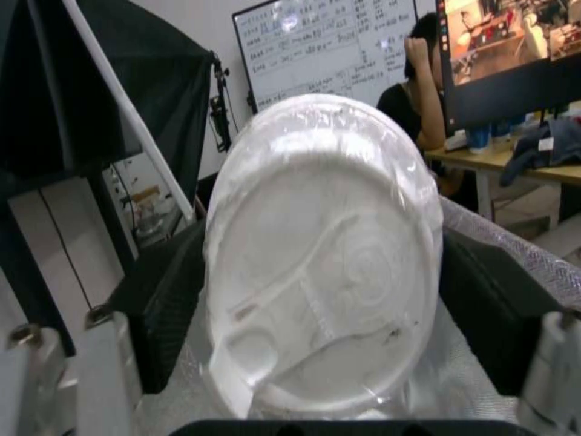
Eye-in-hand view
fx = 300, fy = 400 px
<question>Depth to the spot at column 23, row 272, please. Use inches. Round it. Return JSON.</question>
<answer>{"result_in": 26}</answer>
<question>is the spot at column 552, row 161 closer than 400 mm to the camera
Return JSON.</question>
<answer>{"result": false}</answer>
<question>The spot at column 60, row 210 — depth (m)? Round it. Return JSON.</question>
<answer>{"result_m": 0.85}</answer>
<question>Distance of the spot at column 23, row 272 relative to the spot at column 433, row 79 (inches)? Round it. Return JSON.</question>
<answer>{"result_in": 60}</answer>
